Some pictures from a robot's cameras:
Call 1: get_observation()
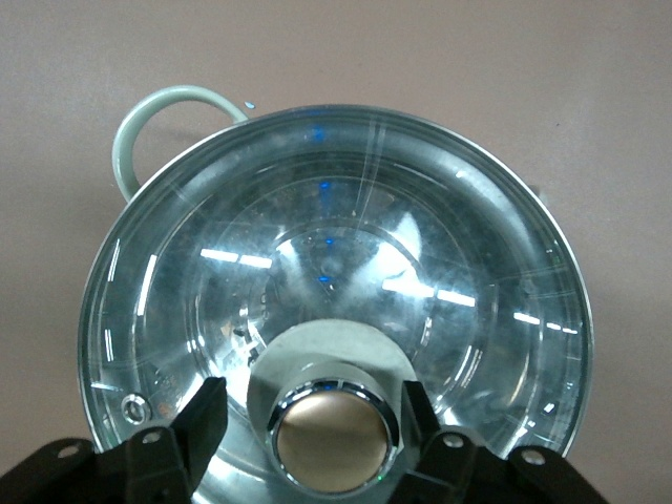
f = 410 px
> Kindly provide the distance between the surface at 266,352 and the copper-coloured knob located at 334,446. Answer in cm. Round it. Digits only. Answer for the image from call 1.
4
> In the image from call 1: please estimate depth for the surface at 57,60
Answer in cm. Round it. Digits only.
30
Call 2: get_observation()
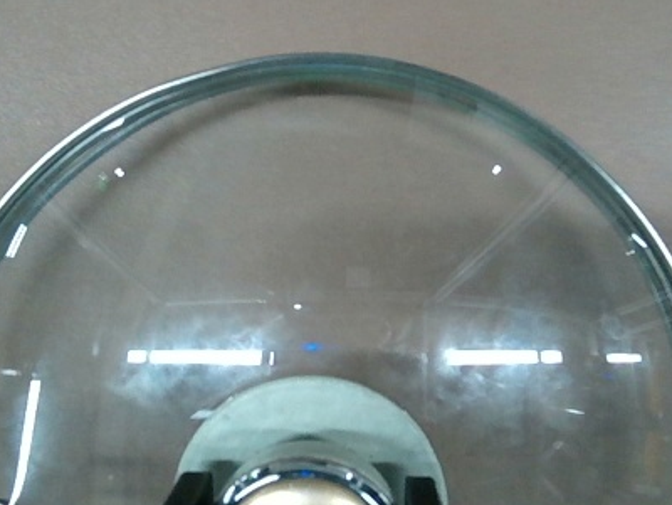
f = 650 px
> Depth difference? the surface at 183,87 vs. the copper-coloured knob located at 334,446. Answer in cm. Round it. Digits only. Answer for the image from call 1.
5
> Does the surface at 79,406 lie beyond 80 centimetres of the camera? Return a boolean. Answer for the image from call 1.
False
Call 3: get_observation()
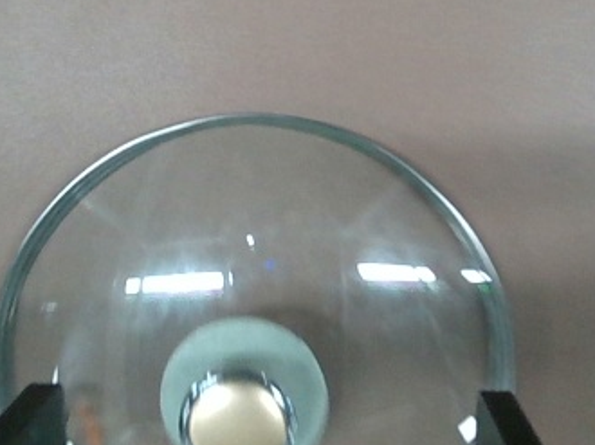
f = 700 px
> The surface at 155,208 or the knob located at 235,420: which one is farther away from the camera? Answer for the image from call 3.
surface at 155,208
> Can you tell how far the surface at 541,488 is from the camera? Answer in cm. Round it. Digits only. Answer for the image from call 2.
21
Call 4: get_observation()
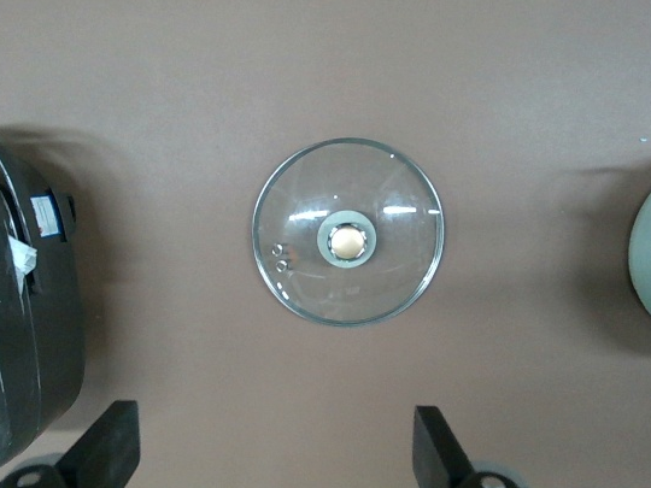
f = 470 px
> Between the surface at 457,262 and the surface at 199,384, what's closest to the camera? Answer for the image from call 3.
surface at 199,384
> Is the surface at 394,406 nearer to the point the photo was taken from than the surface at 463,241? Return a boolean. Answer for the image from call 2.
True
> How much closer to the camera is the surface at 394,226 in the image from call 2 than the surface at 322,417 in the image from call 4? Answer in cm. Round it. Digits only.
43
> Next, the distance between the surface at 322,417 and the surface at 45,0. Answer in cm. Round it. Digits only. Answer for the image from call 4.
64
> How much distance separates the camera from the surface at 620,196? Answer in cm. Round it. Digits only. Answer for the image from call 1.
31
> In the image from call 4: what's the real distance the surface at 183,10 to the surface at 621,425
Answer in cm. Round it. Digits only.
78
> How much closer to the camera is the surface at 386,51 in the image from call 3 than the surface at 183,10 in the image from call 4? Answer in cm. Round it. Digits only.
25
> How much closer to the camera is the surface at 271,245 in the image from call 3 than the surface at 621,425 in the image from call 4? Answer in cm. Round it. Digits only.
30
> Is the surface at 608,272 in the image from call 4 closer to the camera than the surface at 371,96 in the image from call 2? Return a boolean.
False
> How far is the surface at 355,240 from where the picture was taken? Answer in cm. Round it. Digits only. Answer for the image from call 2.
21
